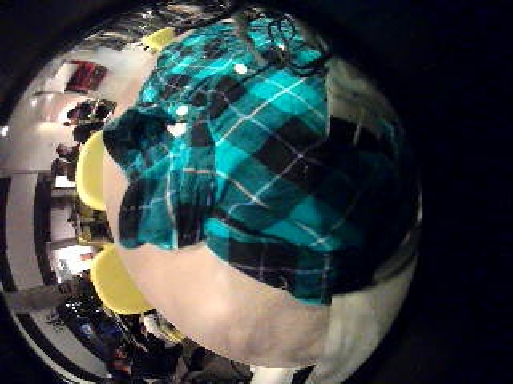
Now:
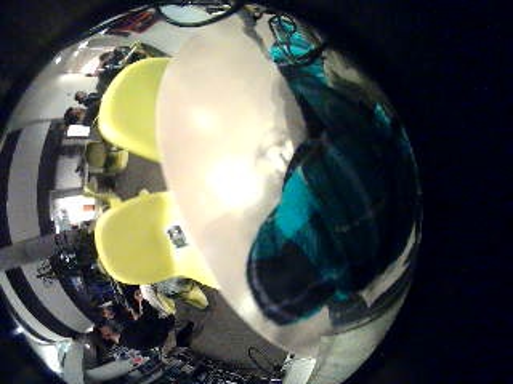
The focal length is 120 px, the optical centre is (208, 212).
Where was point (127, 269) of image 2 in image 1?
[121, 301]
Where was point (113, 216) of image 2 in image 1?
[102, 259]
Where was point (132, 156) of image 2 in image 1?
hidden
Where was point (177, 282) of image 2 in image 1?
hidden
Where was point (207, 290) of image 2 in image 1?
hidden
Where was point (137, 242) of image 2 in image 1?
[125, 278]
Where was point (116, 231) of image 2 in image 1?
[107, 270]
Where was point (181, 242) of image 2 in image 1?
hidden
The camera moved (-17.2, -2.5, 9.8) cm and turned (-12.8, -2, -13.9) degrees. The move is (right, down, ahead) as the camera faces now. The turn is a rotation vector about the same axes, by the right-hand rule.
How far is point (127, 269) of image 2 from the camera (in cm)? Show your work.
Match in image 1: (121, 301)
Lens distortion: too large to triangulate
Depth ≈ 49.2 cm
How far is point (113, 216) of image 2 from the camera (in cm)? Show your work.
Match in image 1: (102, 259)
Lens distortion: too large to triangulate
Depth ≈ 45.4 cm
